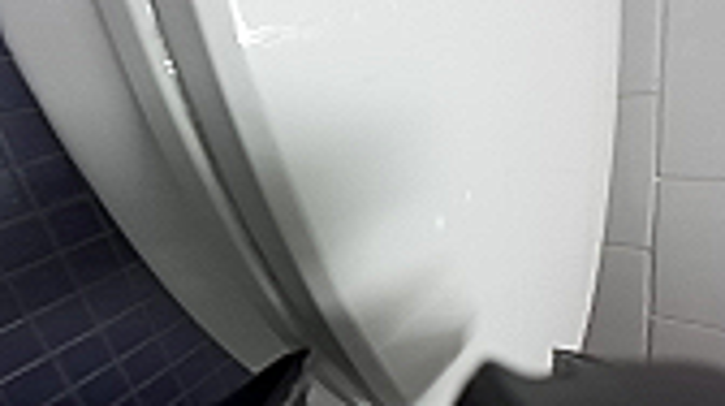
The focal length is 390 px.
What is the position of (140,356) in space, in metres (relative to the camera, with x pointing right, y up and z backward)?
(-0.287, -0.188, -0.508)

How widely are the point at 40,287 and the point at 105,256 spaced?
69 mm

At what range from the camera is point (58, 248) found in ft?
1.45

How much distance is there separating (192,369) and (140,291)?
0.464 ft

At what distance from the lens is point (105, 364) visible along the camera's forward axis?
1.570 feet

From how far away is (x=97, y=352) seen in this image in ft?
1.54

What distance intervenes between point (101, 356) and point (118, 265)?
0.11 metres

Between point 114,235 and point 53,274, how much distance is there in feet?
0.24

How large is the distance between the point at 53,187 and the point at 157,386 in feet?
0.94

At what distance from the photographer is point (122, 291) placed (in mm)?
490

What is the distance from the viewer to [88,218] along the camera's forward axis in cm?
46.0

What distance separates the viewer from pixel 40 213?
42.9 centimetres

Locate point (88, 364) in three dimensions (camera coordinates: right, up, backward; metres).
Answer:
(-0.326, -0.183, -0.465)

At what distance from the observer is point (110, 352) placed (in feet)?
1.58

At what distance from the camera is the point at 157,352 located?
0.52 meters

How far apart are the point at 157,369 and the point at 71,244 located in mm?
201

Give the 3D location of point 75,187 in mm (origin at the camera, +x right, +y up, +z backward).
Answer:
(-330, 30, -450)

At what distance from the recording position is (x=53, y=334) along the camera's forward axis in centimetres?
44.0
